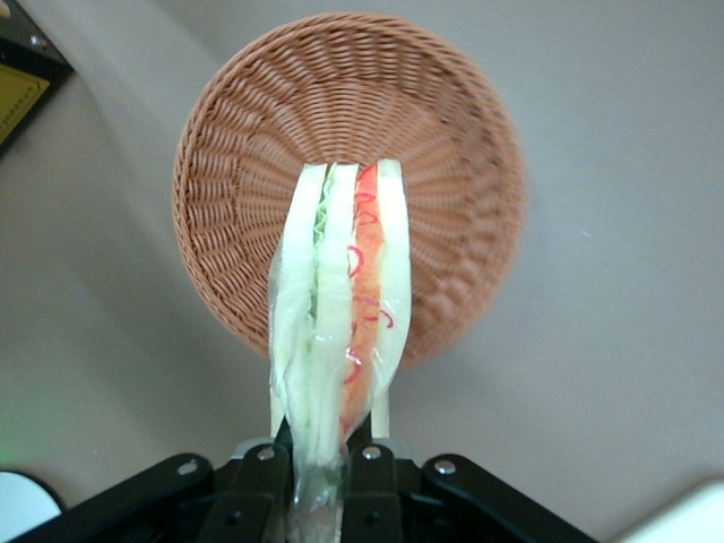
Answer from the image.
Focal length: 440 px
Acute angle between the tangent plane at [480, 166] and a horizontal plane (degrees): 58
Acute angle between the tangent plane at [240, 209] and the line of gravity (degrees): 88
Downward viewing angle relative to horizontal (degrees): 78
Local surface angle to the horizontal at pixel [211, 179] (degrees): 59
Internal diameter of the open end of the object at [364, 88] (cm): 27.1
